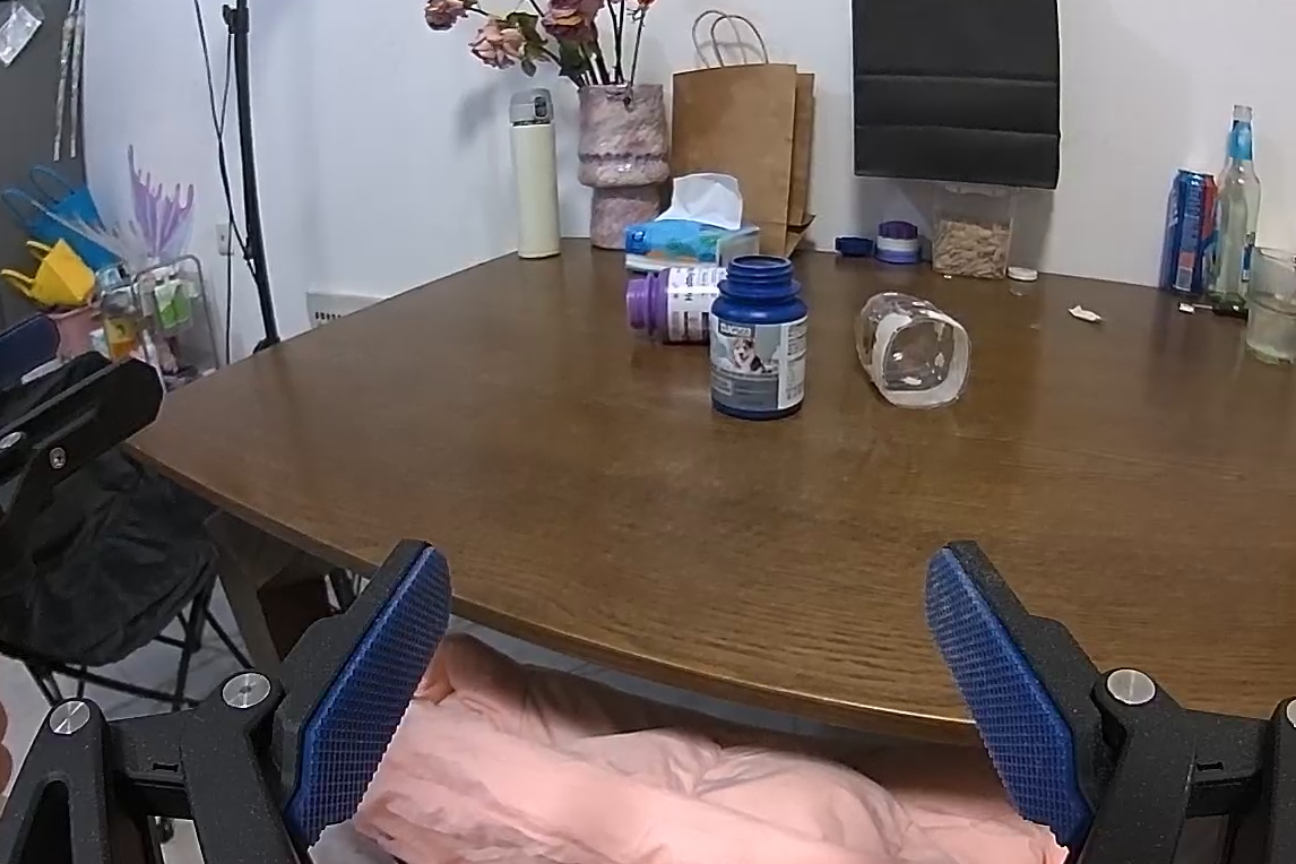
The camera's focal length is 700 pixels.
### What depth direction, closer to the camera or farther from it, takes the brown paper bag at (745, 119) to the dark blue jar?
closer

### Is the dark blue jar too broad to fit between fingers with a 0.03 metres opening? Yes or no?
yes

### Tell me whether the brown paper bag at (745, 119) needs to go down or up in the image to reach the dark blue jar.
down

